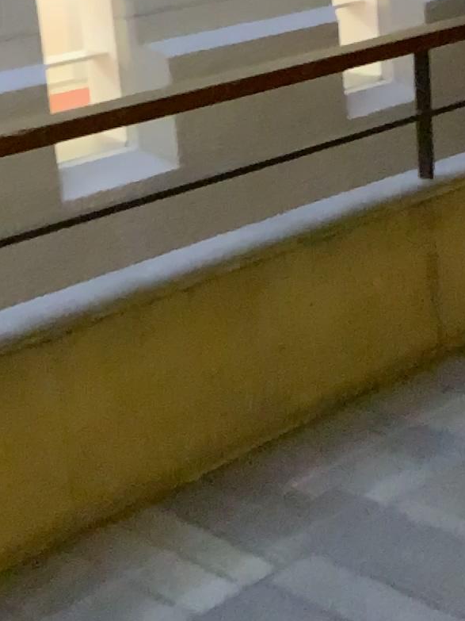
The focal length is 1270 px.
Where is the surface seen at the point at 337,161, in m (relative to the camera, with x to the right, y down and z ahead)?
(0.31, -0.44, 3.74)

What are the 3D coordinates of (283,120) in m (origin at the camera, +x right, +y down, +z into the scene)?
(0.14, -0.52, 3.45)

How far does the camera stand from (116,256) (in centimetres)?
318

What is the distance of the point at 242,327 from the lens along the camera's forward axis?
324 centimetres

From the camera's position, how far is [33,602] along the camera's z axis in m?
2.66

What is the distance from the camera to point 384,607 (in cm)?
254

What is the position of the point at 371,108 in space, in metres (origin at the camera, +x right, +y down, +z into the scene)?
(0.41, -0.59, 3.70)

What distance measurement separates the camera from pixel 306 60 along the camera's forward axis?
10.9ft

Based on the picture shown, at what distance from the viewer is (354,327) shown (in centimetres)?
356

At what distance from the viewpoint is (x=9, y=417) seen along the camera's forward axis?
2.78 m

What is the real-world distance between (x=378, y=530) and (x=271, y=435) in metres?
0.59

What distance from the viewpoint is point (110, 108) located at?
2890mm

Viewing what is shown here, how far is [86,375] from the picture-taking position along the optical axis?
115 inches
